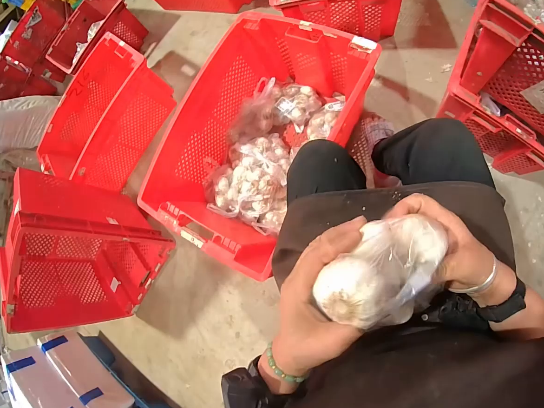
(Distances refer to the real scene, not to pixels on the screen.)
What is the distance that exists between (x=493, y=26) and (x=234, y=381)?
1.945 feet

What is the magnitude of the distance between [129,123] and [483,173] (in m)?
1.072

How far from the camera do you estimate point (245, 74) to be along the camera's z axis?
0.855m

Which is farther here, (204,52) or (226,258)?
(204,52)

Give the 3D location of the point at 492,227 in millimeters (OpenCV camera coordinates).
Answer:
(320, 30, 326)

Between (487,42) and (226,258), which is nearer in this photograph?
(487,42)

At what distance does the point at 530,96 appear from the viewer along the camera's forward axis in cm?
36.9

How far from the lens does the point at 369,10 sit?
2.287 ft

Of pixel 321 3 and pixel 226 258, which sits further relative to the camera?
pixel 321 3

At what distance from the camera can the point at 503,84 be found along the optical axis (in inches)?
16.48

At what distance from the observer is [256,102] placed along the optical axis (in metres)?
0.875

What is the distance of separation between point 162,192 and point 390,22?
0.905 meters

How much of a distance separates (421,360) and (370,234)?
0.125 metres

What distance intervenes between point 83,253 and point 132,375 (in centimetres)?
57.6

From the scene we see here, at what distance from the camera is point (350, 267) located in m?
0.198

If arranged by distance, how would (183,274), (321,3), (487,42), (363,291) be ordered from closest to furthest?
(363,291)
(487,42)
(321,3)
(183,274)

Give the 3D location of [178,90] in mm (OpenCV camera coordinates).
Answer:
(-406, -473, 1085)

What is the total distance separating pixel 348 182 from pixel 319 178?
47mm

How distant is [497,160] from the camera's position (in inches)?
27.24

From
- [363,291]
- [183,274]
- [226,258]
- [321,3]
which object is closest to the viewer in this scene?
[363,291]

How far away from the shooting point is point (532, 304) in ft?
0.644

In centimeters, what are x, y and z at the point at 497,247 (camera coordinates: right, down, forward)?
(32.9, 6.1, 31.9)

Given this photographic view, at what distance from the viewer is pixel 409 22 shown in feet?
2.768
